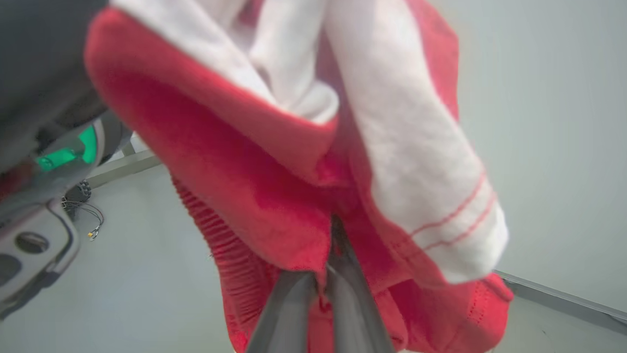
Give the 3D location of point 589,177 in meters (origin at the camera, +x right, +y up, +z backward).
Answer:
(0.506, -0.001, -0.472)

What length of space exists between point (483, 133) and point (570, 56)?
185 millimetres

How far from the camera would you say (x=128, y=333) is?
1.777 feet

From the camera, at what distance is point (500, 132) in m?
0.538

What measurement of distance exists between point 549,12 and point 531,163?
26.9 cm

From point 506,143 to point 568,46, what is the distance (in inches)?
7.43

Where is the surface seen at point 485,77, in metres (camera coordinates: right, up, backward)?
(0.337, 0.195, -0.518)

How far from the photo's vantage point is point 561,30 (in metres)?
0.424

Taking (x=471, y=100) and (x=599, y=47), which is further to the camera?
(x=471, y=100)

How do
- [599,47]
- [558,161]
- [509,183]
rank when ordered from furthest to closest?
1. [509,183]
2. [558,161]
3. [599,47]

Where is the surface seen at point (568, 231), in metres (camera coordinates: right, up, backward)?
(0.515, -0.110, -0.523)

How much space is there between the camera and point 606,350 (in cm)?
53.5

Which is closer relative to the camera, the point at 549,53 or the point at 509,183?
the point at 549,53

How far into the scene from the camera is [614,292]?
1.655 feet

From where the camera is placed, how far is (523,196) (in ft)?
1.817

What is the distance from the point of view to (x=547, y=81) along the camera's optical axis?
0.461 metres

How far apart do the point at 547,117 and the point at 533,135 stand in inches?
1.54

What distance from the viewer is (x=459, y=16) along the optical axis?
0.508 m

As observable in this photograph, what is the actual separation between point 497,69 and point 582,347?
60.9cm

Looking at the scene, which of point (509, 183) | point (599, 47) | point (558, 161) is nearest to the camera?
point (599, 47)

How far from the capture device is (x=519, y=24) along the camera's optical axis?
457 millimetres

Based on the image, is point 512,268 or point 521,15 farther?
point 512,268

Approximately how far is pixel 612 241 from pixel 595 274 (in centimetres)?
8.4
